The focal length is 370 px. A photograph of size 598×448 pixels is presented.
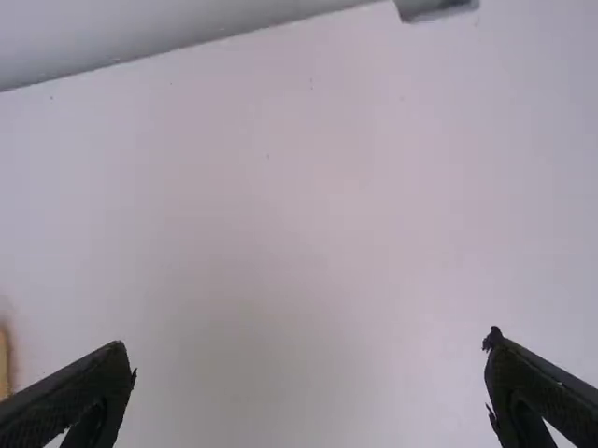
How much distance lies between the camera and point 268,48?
0.301m

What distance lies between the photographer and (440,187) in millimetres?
259

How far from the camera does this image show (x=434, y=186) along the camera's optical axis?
0.259 m

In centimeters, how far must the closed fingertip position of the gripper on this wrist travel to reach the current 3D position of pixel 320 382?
14.7

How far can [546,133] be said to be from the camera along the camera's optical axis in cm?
26.6

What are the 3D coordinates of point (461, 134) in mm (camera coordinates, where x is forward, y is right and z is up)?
(270, 114, 69)

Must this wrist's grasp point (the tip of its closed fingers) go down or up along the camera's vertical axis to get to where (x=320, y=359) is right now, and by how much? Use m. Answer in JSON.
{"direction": "down", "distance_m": 0.050}

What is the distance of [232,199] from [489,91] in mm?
213

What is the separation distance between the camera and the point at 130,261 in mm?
255

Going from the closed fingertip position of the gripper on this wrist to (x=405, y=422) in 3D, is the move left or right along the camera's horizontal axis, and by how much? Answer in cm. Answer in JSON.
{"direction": "right", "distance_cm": 5.9}

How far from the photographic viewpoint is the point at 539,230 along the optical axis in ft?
0.809

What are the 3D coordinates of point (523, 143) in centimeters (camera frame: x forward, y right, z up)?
(26.5, 15.9, 6.2)

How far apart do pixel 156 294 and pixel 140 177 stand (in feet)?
0.294

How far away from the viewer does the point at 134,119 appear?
11.31 inches

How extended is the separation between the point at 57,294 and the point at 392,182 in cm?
24.8

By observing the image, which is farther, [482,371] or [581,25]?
[581,25]

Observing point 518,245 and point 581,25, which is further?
point 581,25

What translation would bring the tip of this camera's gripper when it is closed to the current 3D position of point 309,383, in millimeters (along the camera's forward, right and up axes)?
(133, 1, -63)

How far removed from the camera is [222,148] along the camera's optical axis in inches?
10.87

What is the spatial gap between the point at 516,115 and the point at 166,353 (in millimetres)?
301

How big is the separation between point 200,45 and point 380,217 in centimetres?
21.1

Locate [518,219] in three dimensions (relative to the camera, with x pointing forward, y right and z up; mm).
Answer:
(250, 145, 5)

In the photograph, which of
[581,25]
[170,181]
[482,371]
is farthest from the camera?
[581,25]

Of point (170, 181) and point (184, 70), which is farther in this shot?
point (184, 70)

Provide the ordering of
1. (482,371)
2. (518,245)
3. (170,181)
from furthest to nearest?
(170,181) > (518,245) > (482,371)

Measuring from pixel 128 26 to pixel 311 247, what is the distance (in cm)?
24.4

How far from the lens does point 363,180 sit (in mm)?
263
